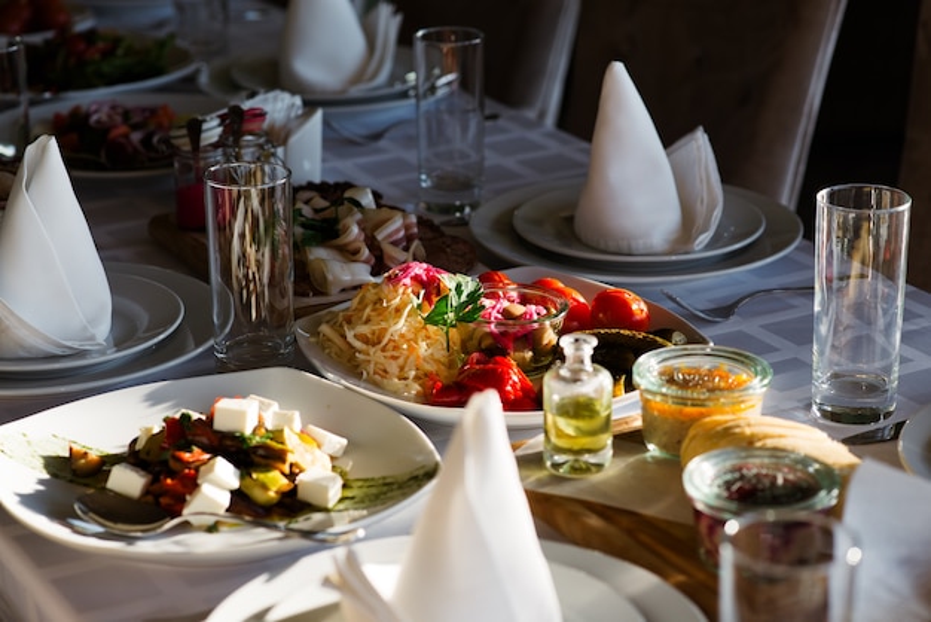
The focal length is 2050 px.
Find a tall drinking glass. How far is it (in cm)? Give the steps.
Location: (857, 301)
Endpoints: (851, 423), (866, 185)
Size in the image = √((866 − 851)² + (423 − 185)²) = 238 px
Actual size ≈ 15.8 cm
Distance = focal length × actual size / size in the image = 2050 × 15.8 / 238 = 136.1 cm
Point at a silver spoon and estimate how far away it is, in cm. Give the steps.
Location: (161, 523)
Endpoints: (75, 511), (363, 531)
Size in the image = √((363 − 75)² + (531 − 511)²) = 289 px
Actual size ≈ 17.5 cm
Distance = focal length × actual size / size in the image = 2050 × 17.5 / 289 = 124.1 cm
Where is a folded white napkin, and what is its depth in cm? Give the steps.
Location: (644, 180)
Endpoints: (606, 72), (672, 252)
Size in the image = √((672 − 606)² + (252 − 72)²) = 192 px
Actual size ≈ 15.6 cm
Distance = focal length × actual size / size in the image = 2050 × 15.6 / 192 = 166.6 cm
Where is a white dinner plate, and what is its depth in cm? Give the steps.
Location: (455, 412)
Endpoints: (319, 371), (699, 332)
Size in the image = √((699 − 319)² + (371 − 332)²) = 382 px
Actual size ≈ 26.9 cm
Distance = focal length × actual size / size in the image = 2050 × 26.9 / 382 = 144.4 cm
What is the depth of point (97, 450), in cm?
133.6
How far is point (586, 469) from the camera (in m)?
1.29
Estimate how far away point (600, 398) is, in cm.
126.6
